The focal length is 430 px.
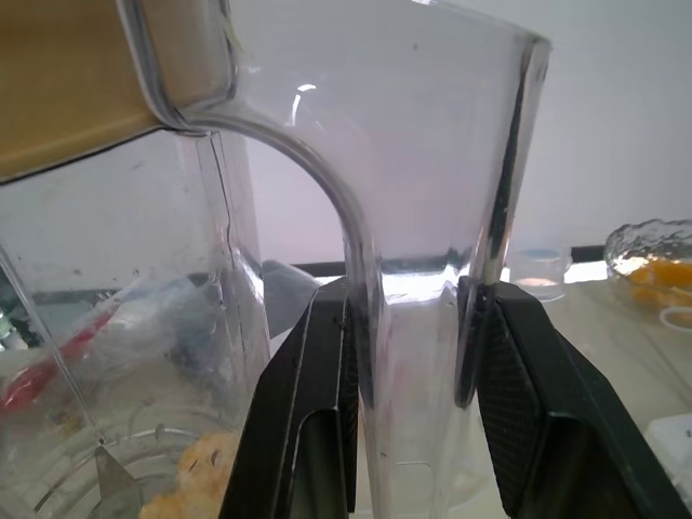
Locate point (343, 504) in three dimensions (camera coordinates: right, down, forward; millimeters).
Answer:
(0, 39, 67)

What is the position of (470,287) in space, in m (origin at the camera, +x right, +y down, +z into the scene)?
(0.026, 0.005, 0.085)

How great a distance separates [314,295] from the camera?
0.255 ft

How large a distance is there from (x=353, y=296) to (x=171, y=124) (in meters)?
0.04

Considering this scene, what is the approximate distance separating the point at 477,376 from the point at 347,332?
3.0 cm

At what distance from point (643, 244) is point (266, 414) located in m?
0.60

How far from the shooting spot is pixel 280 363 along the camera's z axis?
0.07 metres

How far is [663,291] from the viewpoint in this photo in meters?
0.47

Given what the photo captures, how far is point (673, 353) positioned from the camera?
421mm

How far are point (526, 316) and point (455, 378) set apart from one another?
23 mm

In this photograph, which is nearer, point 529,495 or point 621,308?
point 529,495

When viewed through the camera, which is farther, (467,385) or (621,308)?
(621,308)

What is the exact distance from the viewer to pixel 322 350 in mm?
67

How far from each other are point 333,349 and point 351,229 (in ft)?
0.08

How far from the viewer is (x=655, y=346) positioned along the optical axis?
17.04 inches

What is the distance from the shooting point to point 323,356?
67 millimetres

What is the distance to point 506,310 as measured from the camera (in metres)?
0.07

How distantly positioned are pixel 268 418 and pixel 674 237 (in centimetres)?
62.3

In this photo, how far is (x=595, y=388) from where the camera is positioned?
0.06 meters

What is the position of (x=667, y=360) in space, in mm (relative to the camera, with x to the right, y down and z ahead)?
(319, 99, 414)
